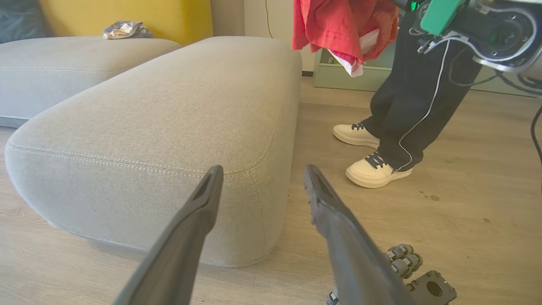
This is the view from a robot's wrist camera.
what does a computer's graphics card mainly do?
renders images for the display
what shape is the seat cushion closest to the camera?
a block with rounded corners
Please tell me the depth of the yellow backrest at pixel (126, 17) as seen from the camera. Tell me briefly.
Approximately 1.041 m.
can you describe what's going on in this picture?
a light grey cushioned seat fills much of the left side, with a yellow cushioned part behind it and a crumpled wrapper-like item on top. on the right, someone in dark trousers and pale shoes stands on a wood-look floor, near some red fabric and part of a robot arm. two dark gripper fingers reach in from the bottom.
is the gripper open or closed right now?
it's open, with a clear gap between the two fingers.
